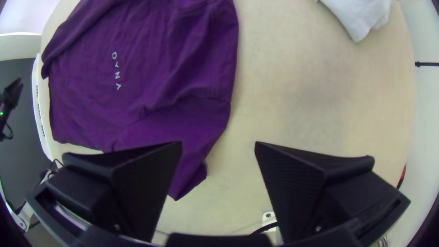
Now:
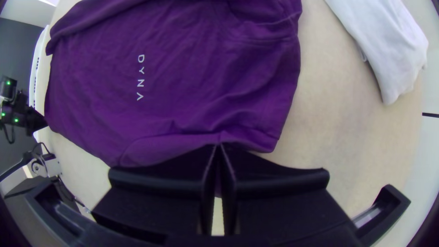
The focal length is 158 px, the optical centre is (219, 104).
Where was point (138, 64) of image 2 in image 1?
[113, 61]
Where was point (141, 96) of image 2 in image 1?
[119, 85]
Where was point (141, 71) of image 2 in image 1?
[116, 65]
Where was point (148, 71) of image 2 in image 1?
[121, 64]
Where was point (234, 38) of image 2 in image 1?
[175, 15]
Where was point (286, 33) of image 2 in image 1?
out of view
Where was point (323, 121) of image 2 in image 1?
[278, 68]
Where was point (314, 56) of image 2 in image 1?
[255, 9]
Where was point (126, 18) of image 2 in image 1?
[99, 27]
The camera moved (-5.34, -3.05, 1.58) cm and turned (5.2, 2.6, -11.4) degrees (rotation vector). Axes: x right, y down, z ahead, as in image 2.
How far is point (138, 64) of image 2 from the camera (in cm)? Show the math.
Same point in image 1: (113, 61)
Lens distortion: too large to triangulate
Estimated depth ≈ 18.1 cm
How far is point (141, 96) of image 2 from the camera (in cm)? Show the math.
Same point in image 1: (119, 85)
Lens distortion: too large to triangulate
Estimated depth ≈ 18.1 cm
